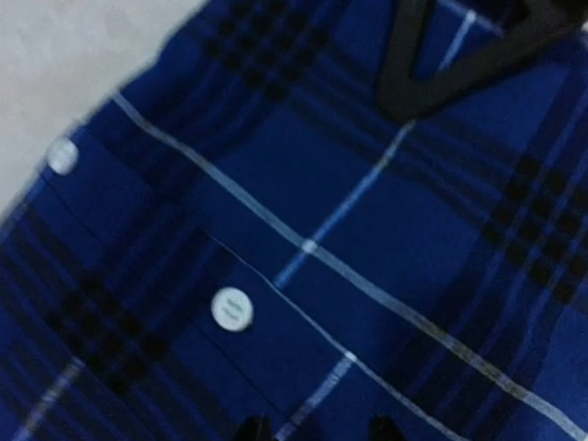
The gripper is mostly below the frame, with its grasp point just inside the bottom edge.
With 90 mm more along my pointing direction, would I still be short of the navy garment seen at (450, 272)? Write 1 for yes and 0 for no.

0

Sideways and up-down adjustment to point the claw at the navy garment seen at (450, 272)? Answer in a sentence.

The lateral and vertical move bringing the gripper in line with the navy garment seen at (450, 272) is 41 mm to the right and 5 mm up.

